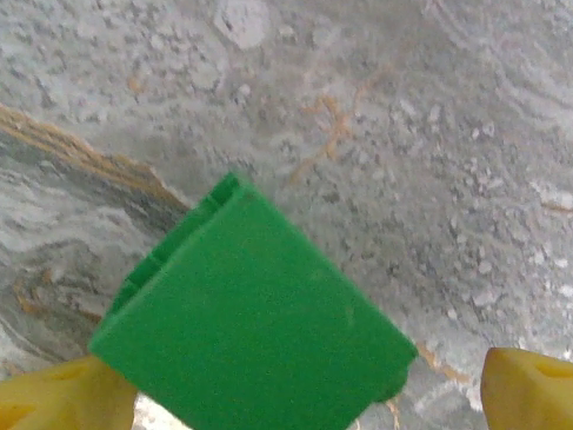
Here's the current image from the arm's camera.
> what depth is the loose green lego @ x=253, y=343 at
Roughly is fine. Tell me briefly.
Close to 7 centimeters.
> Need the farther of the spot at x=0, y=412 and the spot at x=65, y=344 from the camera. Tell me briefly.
the spot at x=65, y=344
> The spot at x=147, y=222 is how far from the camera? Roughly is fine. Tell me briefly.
About 9 centimeters from the camera.
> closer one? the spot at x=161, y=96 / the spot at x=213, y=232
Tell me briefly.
the spot at x=213, y=232
